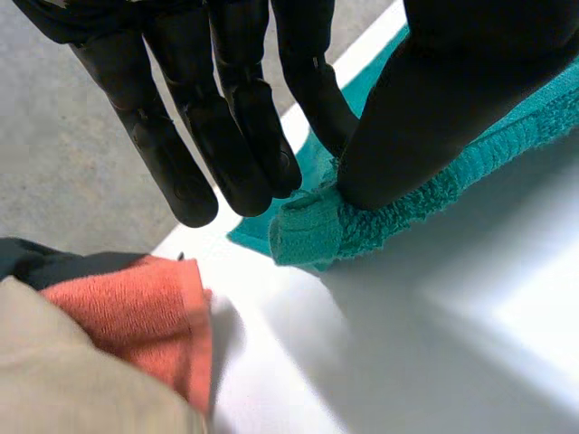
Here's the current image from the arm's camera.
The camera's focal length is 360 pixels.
### Okay, the surface at (370, 343) versus the surface at (383, 40): which one's closer to the camera?
surface at (370, 343)

### Tell me if the surface at (530, 249) is farther away than the surface at (71, 119).
No.

### Tell me the distance between the surface at (530, 249) and the surface at (113, 196). In centimetres, please. Digits only.
61.2

